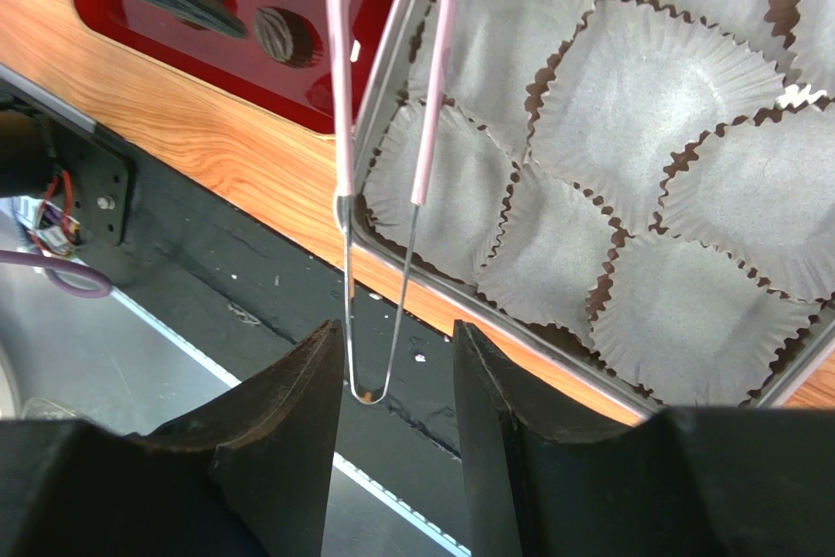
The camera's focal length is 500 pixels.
**Compute the distance along the gripper's forward axis from the finger tips to the glossy red tray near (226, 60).**
Around 20.4 centimeters.

**Relative to the gripper, how far over to the left or right is the glossy red tray?**
10.1 centimeters to the left.

